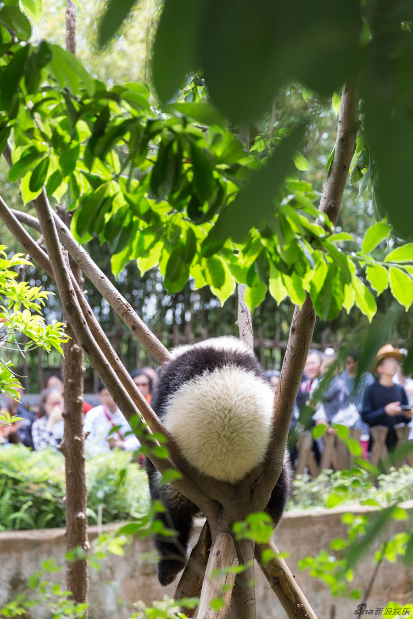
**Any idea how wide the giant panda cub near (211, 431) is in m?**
0.68

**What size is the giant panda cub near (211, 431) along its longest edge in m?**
1.28

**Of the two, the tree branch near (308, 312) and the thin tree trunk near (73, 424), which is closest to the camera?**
tree branch

